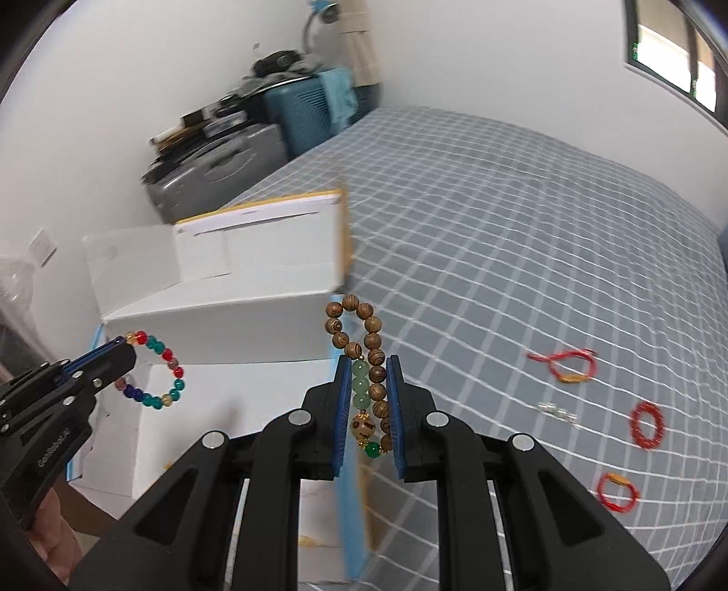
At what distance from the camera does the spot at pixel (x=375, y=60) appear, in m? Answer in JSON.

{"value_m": 0.839}

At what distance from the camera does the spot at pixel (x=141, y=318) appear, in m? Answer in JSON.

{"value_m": 0.248}

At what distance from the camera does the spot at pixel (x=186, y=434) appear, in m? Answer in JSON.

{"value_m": 0.264}

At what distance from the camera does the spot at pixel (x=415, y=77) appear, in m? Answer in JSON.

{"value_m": 0.863}

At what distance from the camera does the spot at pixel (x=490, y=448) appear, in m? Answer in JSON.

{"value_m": 0.069}

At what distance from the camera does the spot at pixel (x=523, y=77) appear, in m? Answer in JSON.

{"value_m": 0.635}

